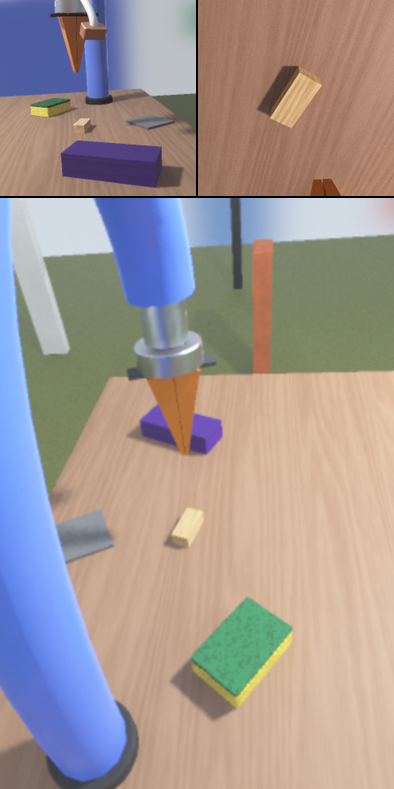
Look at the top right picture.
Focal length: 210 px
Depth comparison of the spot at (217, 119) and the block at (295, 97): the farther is the spot at (217, 119).
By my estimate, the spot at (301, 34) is 0.20 meters from the camera.
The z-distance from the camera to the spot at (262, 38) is 0.20 meters.
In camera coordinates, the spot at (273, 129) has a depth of 0.24 meters.
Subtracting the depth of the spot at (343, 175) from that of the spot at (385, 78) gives -0.06 meters.
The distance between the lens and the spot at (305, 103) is 0.21 meters.
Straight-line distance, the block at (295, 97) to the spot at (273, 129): 0.06 meters.
